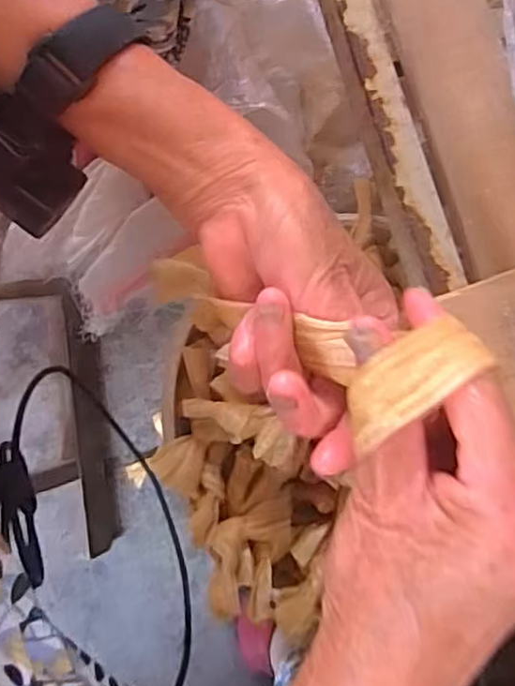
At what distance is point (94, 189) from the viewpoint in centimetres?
55.1

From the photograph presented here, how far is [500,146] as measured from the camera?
337 millimetres

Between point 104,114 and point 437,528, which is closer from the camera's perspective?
point 437,528

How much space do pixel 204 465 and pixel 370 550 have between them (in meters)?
0.23

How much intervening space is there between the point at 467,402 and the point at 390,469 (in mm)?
33

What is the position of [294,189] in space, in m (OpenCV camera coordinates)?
(0.014, -0.062, 0.241)

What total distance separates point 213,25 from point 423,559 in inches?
15.47

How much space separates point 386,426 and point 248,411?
0.19m

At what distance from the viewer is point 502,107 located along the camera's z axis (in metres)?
0.34

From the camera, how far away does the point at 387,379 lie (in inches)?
8.41

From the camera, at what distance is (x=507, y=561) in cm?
19.8

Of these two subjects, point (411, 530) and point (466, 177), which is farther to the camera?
point (466, 177)

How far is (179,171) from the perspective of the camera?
247mm

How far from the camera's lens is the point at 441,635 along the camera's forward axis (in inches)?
8.20

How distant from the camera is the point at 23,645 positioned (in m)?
0.33

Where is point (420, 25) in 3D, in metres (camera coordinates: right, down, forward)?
(0.097, -0.186, 0.337)

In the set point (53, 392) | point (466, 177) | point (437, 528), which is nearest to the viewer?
point (437, 528)

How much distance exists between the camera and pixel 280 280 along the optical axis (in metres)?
0.24

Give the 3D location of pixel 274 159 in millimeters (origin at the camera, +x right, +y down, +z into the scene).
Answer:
(7, -75, 242)

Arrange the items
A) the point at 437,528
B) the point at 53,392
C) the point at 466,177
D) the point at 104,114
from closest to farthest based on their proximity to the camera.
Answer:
1. the point at 437,528
2. the point at 104,114
3. the point at 466,177
4. the point at 53,392

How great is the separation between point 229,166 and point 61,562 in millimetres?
542

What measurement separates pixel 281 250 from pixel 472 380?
7.9cm

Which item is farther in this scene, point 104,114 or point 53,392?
point 53,392
